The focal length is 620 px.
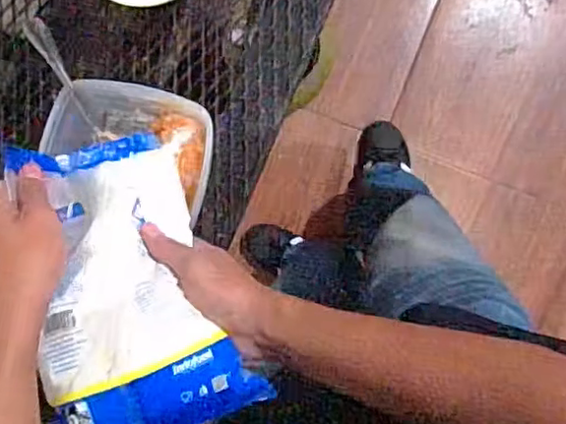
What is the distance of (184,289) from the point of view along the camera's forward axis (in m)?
0.477

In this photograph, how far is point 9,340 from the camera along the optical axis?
1.269 ft

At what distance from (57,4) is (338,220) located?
0.882 m

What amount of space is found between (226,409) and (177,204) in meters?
0.173

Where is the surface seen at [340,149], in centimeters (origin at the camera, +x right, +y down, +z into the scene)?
(12.2, -14.3, 139.5)

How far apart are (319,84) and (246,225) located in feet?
1.164

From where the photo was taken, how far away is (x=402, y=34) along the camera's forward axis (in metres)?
1.366

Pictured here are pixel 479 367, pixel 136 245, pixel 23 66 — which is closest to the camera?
pixel 479 367

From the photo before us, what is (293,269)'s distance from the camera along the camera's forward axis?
119.7 cm

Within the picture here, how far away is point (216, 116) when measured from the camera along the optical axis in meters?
0.633

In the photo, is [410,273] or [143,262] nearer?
[143,262]

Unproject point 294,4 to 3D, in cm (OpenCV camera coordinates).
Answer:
(1.1, -21.0, 61.5)

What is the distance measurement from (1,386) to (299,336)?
0.200 meters

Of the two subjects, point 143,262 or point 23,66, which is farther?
point 23,66

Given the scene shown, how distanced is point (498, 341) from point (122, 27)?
18.62 inches

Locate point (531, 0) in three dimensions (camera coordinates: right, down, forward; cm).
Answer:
(52.3, -45.3, 134.3)

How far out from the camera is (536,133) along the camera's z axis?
4.579 ft

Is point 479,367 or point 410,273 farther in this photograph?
point 410,273

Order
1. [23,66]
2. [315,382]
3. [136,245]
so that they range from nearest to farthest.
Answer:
[315,382] < [136,245] < [23,66]

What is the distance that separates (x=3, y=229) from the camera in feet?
1.344

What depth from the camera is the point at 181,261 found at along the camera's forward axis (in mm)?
478

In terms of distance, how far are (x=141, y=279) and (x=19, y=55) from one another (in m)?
0.334

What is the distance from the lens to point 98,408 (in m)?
0.432
